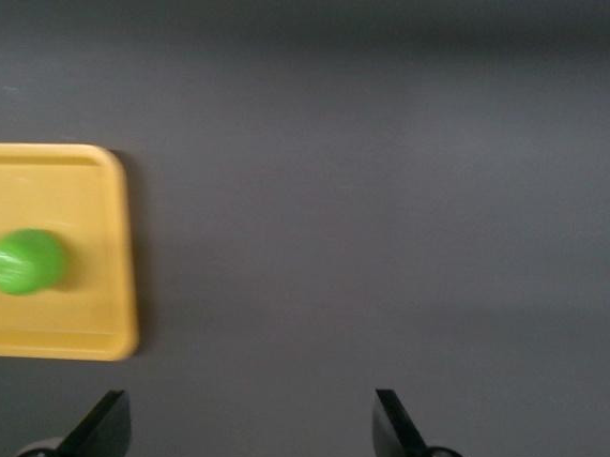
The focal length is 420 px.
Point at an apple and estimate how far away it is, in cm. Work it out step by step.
Pixel: (23, 260)
Edges: (13, 233), (33, 292)
Size in pixels = sqrt((33 - 13)^2 + (292 - 233)^2) = 62 px
Actual size: about 7.3 cm
Distance = focal length * actual size / size in pixels = 420 * 7.3 / 62 = 49.5 cm
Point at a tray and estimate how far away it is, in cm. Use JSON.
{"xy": [87, 192], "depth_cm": 49.4}
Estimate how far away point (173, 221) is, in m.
0.498
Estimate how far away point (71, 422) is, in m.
0.576
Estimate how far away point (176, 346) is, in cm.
53.9
